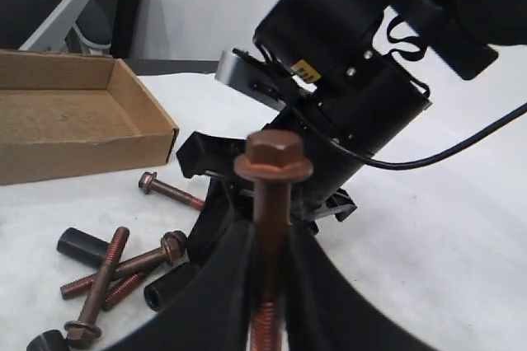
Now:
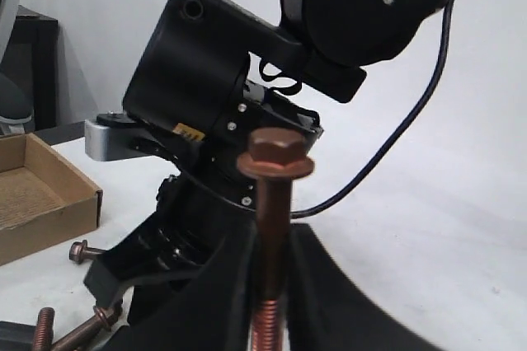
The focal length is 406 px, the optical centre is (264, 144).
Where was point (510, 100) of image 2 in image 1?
out of view
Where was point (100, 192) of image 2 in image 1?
[176, 130]
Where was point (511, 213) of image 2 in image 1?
out of view
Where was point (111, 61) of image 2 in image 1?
[193, 7]
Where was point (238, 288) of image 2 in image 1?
on the gripper
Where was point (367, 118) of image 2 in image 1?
[441, 120]
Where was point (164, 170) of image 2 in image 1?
[232, 125]
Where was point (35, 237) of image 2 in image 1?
[111, 158]
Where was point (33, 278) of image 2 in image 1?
[103, 196]
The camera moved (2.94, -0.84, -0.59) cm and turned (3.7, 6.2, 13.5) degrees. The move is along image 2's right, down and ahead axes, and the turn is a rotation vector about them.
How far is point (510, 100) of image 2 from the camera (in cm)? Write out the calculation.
Same point in image 1: out of view, so can't triangulate
Depth by eye ≈ 65.2 cm
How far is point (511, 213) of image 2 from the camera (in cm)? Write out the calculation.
Same point in image 1: out of view, so can't triangulate
Depth by eye ≈ 53.2 cm
